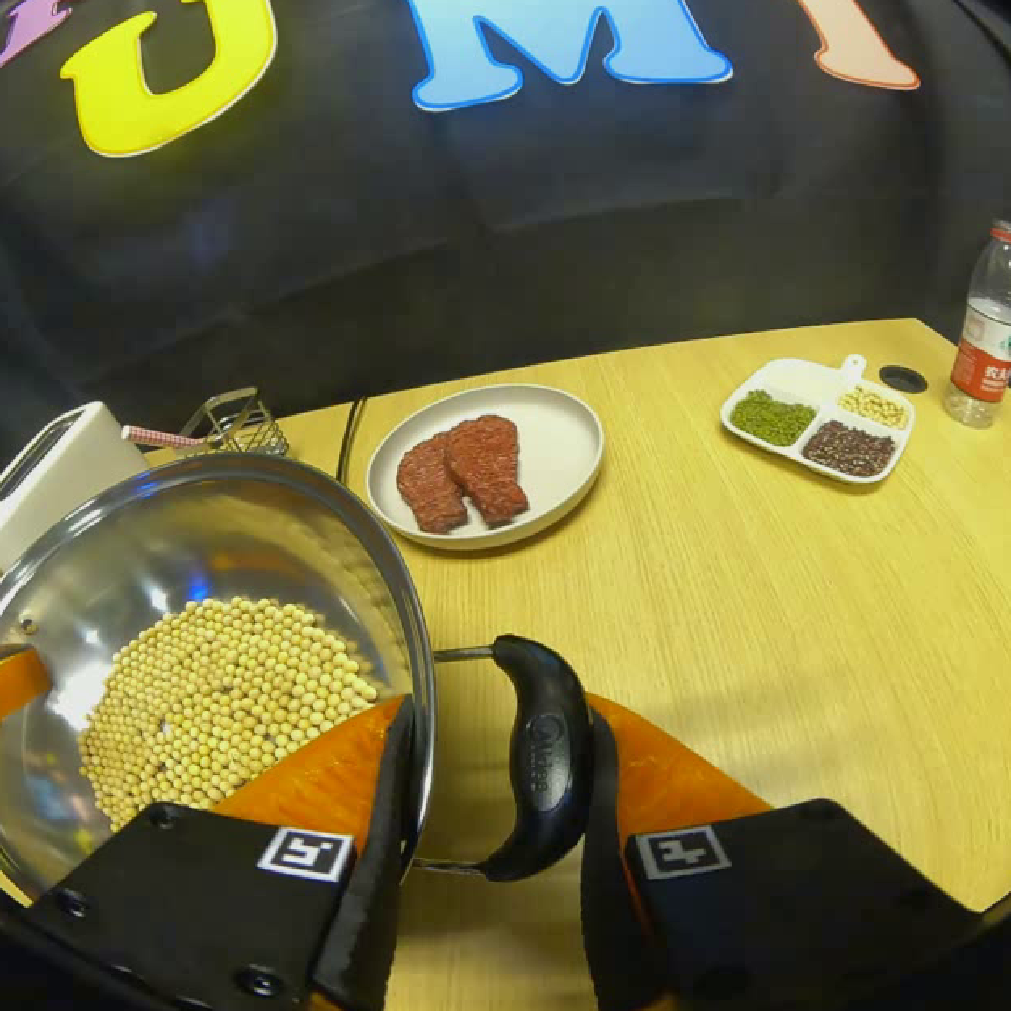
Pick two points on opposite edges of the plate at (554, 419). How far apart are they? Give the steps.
Physical size ≈ 20.1 cm
Opposite edges: (367, 466), (598, 466)
Size in the image = 598 - 367 = 231 px
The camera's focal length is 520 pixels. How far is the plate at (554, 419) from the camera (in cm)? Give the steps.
Depth = focal length * physical size / size in the image = 520 * 20.1 / 231 = 45.2 cm
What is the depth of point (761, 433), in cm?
39.5
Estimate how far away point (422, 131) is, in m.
0.433
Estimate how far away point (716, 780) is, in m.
0.081
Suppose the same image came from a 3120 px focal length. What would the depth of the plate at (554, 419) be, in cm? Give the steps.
Depth = focal length * physical size / size in the image = 3120 * 20.1 / 231 = 271.5 cm
